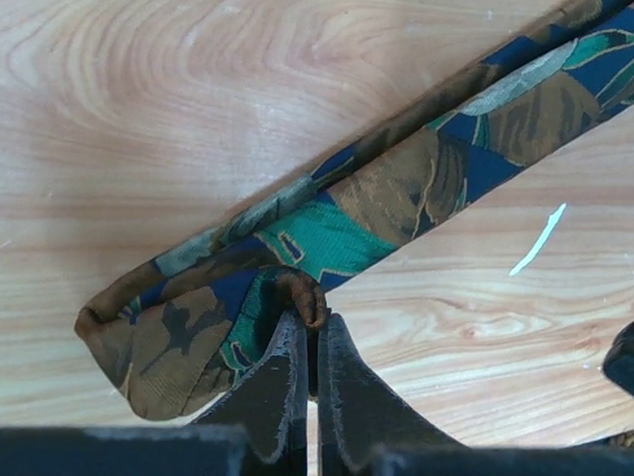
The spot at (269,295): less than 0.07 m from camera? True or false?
False.

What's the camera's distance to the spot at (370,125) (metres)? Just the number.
0.172

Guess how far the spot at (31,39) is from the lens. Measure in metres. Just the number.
0.131

